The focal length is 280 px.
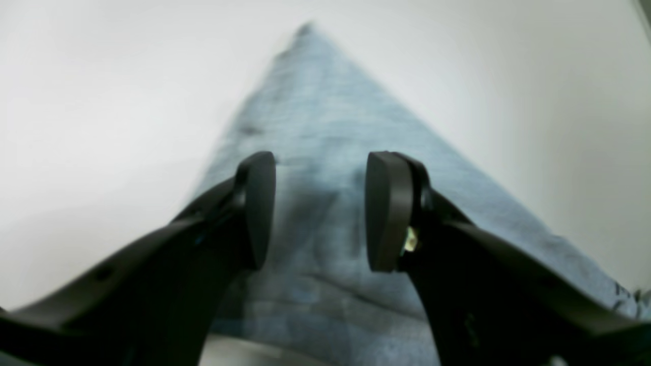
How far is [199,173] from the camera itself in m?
0.157

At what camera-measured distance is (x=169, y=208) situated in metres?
0.151

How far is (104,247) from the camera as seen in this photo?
5.49 inches

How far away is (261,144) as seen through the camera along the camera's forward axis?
17.0 centimetres

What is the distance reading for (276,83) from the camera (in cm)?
17.5

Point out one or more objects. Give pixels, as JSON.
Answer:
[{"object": "T-shirt", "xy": [325, 112]}]

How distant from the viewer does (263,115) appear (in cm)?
17.1

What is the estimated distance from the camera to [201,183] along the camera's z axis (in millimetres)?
157
